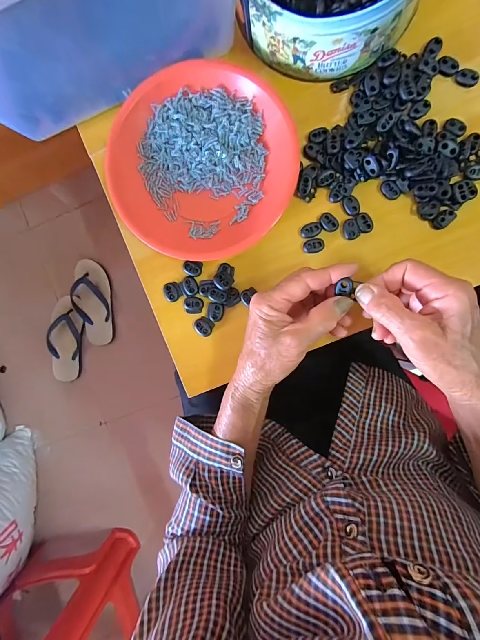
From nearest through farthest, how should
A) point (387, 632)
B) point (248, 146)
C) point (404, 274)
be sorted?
point (387, 632) < point (404, 274) < point (248, 146)

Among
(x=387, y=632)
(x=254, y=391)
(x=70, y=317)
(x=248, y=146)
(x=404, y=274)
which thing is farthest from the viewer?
(x=70, y=317)

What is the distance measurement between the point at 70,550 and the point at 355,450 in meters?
1.306

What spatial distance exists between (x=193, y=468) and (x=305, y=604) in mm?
150

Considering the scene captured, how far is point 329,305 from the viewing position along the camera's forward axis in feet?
0.883

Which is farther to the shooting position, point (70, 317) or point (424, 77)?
point (70, 317)

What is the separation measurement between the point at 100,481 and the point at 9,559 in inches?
9.65

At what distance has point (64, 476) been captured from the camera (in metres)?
0.896

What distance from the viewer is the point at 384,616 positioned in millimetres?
164

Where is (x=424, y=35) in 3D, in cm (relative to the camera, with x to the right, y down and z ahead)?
(18.6, -28.8, 31.2)

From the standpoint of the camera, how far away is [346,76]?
31.9cm

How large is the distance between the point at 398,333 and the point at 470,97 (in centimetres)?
26.9

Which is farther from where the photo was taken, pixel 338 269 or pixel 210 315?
pixel 210 315

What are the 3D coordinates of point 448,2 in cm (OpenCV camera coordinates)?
(21.1, -32.1, 31.2)

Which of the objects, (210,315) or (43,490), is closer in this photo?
(210,315)

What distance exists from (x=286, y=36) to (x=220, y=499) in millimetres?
448

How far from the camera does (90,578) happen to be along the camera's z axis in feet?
2.390

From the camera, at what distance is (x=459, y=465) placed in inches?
13.83

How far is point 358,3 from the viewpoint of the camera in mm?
255

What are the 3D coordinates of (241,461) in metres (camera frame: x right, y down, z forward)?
(0.002, 0.141, 0.308)

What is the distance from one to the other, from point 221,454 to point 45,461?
2.730ft

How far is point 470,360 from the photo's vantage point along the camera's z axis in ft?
0.744

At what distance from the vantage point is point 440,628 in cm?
15.9
